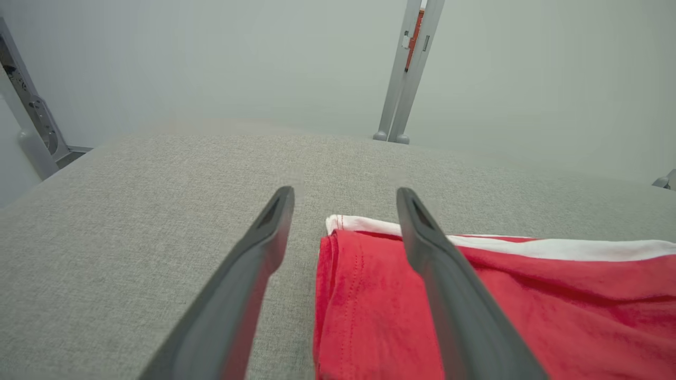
1. At what distance from the camera does the garment @ <527, 316> appear?
Around 17.3 centimeters
2. How far apart, point to point, are the garment @ <527, 316> and point <265, 158>?
Around 29.8 centimeters
3. Let me know whether point <110, 233> is farther from the camera than 47 centimeters.
No
4. what is distance of point <274, 248> to the camera
Around 8.0 centimeters
5. Distance of point <166, 311> from the lens?
Around 17.0 centimeters
6. Tell me how far into the scene point <265, 158> sits, measured from the camera.
Around 32.6 centimeters
7. For this image, determine the depth of point <270, 367>.
Around 15.4 centimeters
